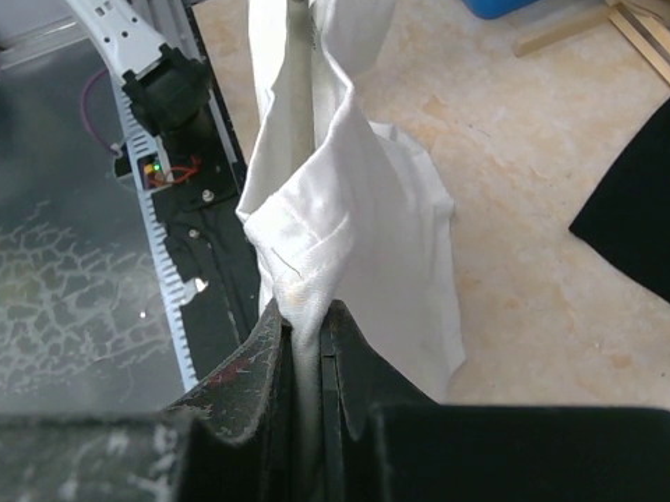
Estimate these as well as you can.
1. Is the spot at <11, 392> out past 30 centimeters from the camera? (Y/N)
Y.
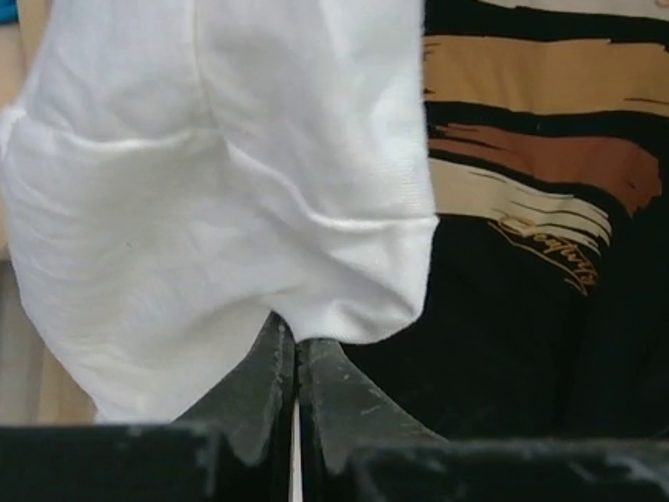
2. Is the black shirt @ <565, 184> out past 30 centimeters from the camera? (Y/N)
Y.
